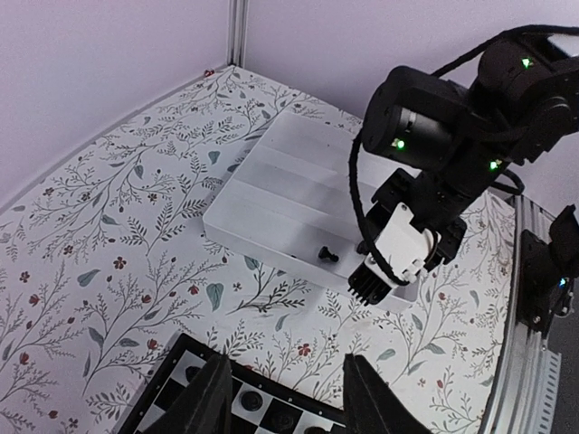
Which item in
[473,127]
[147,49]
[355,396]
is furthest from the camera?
[147,49]

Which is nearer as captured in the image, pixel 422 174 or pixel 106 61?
pixel 422 174

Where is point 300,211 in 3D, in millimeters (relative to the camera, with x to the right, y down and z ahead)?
(19, -2, 417)

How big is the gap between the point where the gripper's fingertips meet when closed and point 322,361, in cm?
23.2

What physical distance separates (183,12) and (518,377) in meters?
0.833

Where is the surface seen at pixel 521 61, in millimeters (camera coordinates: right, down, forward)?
(163, -105, 153)

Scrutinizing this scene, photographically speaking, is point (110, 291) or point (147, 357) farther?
point (110, 291)

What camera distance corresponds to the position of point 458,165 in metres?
0.218

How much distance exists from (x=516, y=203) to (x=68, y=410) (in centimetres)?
78.8

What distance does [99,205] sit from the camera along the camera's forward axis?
1.235 feet

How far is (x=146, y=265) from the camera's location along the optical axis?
33.6 centimetres

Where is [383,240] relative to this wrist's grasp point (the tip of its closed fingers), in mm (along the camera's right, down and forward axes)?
(82, -28, 161)

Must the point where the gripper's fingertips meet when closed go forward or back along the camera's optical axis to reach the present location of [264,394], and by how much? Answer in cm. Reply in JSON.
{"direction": "forward", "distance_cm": 16.1}

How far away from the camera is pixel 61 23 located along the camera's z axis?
1.017 feet

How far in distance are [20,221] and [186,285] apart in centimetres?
28.6

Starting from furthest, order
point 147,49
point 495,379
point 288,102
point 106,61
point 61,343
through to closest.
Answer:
point 288,102 > point 147,49 > point 106,61 > point 495,379 > point 61,343

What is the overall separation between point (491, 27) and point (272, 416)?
2.088 feet

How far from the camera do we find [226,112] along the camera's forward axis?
0.542 m

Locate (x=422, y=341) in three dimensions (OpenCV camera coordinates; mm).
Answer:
(161, 153, 322)

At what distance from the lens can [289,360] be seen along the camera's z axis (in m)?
0.294

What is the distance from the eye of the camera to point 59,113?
0.391 metres

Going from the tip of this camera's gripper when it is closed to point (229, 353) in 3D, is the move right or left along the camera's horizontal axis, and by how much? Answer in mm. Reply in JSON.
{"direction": "left", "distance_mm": 59}

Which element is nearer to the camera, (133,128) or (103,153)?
(103,153)

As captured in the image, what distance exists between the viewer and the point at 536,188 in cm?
50.9

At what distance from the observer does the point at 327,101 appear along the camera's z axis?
669 millimetres

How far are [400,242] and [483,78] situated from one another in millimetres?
156

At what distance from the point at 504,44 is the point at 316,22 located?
1.583 feet
